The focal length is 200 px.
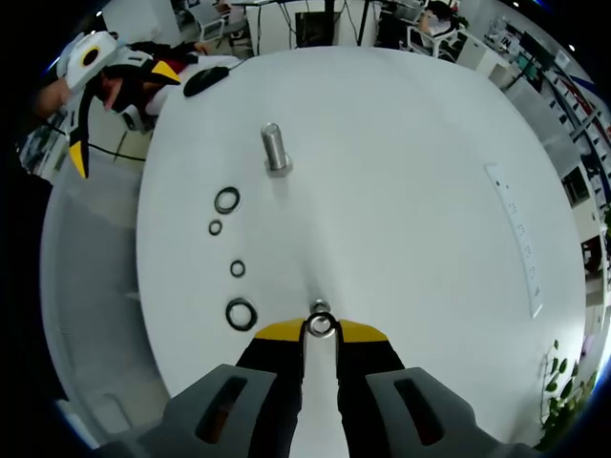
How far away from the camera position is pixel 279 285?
0.635 ft

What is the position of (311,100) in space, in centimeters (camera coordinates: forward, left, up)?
(27.4, 0.1, 21.2)

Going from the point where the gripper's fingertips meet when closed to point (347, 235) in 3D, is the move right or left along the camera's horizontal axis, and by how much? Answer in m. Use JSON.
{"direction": "right", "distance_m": 0.032}

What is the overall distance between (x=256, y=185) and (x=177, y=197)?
0.378 ft

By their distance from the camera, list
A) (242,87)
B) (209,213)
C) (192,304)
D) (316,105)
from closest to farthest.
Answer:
(192,304) → (209,213) → (316,105) → (242,87)

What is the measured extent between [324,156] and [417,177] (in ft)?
0.408

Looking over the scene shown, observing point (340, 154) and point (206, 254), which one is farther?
point (340, 154)

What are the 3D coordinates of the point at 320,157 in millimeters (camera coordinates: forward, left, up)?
(238, -10, 93)

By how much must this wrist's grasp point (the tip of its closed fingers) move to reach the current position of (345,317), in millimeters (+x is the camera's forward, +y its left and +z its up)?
(58, -28, -20)

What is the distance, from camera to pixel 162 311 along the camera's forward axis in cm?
18.2

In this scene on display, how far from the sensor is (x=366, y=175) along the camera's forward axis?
0.230m

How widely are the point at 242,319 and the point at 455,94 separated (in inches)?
24.18

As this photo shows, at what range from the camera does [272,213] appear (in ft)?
0.709

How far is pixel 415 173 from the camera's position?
0.233 meters

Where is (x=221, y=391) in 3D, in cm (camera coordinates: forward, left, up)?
(4.3, 2.8, -4.9)

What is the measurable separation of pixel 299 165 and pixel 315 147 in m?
0.036

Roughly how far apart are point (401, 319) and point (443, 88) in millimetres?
514

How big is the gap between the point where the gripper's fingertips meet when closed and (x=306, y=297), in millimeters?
65

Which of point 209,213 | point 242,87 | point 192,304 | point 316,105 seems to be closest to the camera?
point 192,304

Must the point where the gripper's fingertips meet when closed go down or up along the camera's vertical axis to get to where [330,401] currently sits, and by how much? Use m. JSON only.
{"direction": "down", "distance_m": 0.112}

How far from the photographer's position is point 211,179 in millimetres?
231

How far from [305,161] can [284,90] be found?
0.173 m

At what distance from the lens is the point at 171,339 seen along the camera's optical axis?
17.2 cm

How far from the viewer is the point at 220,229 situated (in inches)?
8.28

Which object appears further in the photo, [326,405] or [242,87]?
[242,87]

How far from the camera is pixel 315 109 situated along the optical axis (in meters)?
0.267
